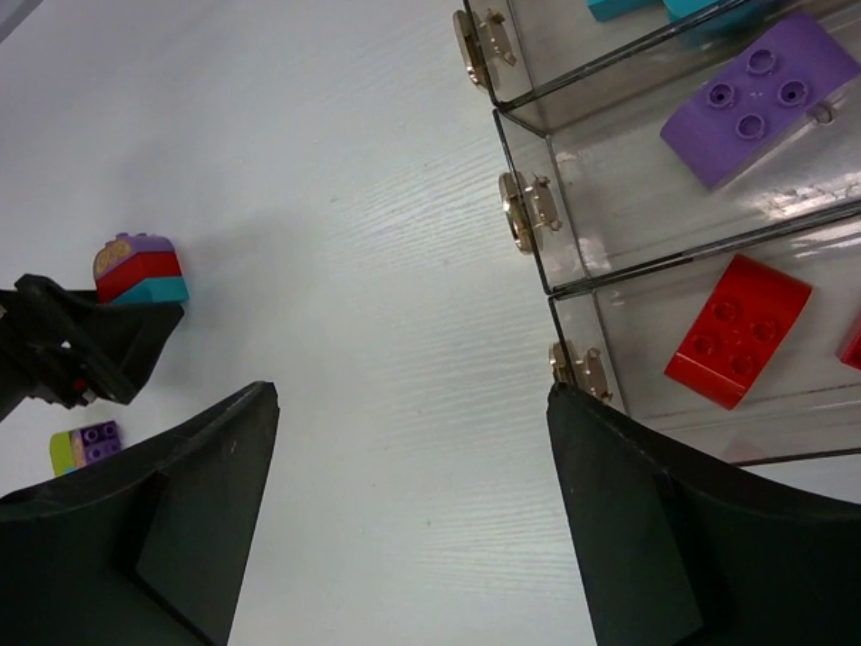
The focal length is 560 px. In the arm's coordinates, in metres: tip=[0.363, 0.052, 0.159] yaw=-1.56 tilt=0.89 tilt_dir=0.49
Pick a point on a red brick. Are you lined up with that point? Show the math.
Red brick: at (736, 328)
Going straight down, the gripper lands at: (545, 339)
Offset right in the image: about 0.074 m
Offset up in the image: about 0.006 m
Image right, in the arm's axes = (cos(yaw), sin(yaw)) = (cos(-1.56), sin(-1.56)) = (0.011, -1.000)
Image up, in the arm's axes = (-sin(yaw), cos(yaw)) = (1.000, 0.011)
Move = offset right * image right + offset up * image up = 0.074 * (0.011, -1.000) + 0.006 * (1.000, 0.011) = (0.007, -0.074) m
Target = tip + move = (0.363, 0.052) + (0.007, -0.074) = (0.370, -0.022) m
Length of the move = sqrt(0.007^2 + (-0.074)^2) = 0.074 m
Lined up (within 0.02 m)? 0.074 >= 0.02, so no
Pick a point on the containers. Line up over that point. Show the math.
Containers: at (529, 120)
Going straight down, the gripper lands at: (545, 339)
Offset right in the image: about -0.011 m
Offset up in the image: about 0.098 m
Image right, in the arm's axes = (cos(yaw), sin(yaw)) = (cos(-1.56), sin(-1.56)) = (0.011, -1.000)
Image up, in the arm's axes = (-sin(yaw), cos(yaw)) = (1.000, 0.011)
Move = offset right * image right + offset up * image up = -0.011 * (0.011, -1.000) + 0.098 * (1.000, 0.011) = (0.098, 0.012) m
Target = tip + move = (0.363, 0.052) + (0.098, 0.012) = (0.461, 0.064) m
Length of the move = sqrt(0.098^2 + 0.012^2) = 0.099 m
Lined up before moving (within 0.02 m)? 0.099 >= 0.02, so no
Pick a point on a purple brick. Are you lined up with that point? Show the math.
Purple brick: at (759, 97)
Going straight down, the gripper lands at: (545, 339)
Offset right in the image: about 0.079 m
Offset up in the image: about 0.093 m
Image right, in the arm's axes = (cos(yaw), sin(yaw)) = (cos(-1.56), sin(-1.56)) = (0.011, -1.000)
Image up, in the arm's axes = (-sin(yaw), cos(yaw)) = (1.000, 0.011)
Move = offset right * image right + offset up * image up = 0.079 * (0.011, -1.000) + 0.093 * (1.000, 0.011) = (0.094, -0.078) m
Target = tip + move = (0.363, 0.052) + (0.094, -0.078) = (0.457, -0.026) m
Length of the move = sqrt(0.094^2 + (-0.078)^2) = 0.122 m
Lined up (within 0.02 m)? 0.122 >= 0.02, so no
